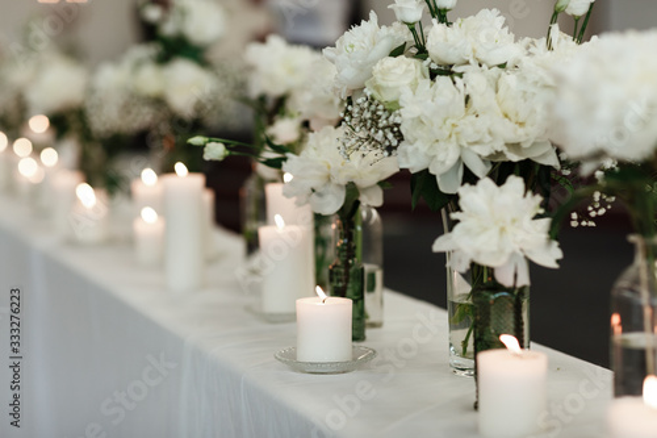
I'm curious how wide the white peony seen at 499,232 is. 0.12 metres
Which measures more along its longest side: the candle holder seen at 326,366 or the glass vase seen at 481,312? the glass vase
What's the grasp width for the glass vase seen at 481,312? 0.09 metres
